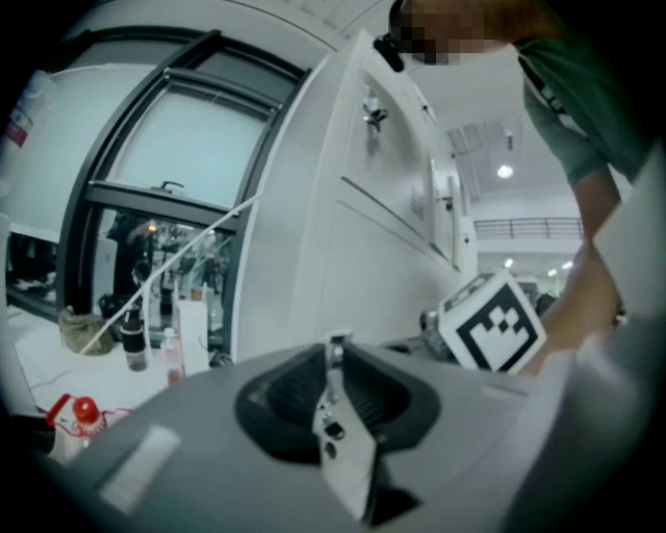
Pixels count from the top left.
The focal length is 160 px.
(1) I need to know: is the surface at [417, 230] over 16 cm from the camera? Reply YES or NO.
Solution: YES
(2) How long would a straight line from the surface at [438, 285] to the surface at [372, 127] be, in centimetres?
Solution: It comes to 42.1 cm.
(3) Under 16 cm from the camera, the surface at [439, 230]? Reply YES or NO.
Solution: NO
(4) What distance separates the surface at [315, 276] from the surface at [417, 230], in centimetres?
Solution: Estimated: 25.3 cm.
(5) Is the surface at [438, 285] less than 100 cm away from where the picture was taken? Reply YES or NO.
Solution: YES
(6) distance from camera to the surface at [372, 127], in centimetres?
Solution: It's about 20.2 cm away.
(7) How much extra depth does the surface at [398, 308] have over the surface at [315, 276], in centimetres?
Solution: That's about 10.0 cm.
